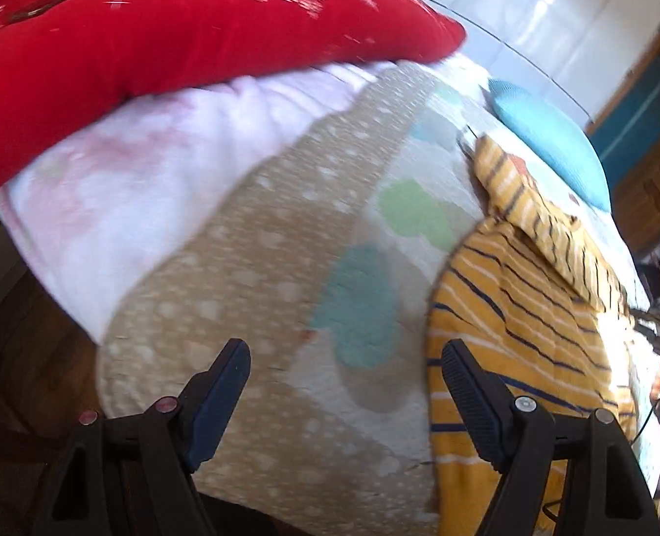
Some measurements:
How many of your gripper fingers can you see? Two fingers
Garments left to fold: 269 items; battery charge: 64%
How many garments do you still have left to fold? 269 items
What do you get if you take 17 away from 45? 28
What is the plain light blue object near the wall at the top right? It looks like a pillow or cushion.
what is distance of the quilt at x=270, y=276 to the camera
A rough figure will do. approx. 0.19 m
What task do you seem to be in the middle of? I seem to be handling or folding a striped garment laid out on a bed.
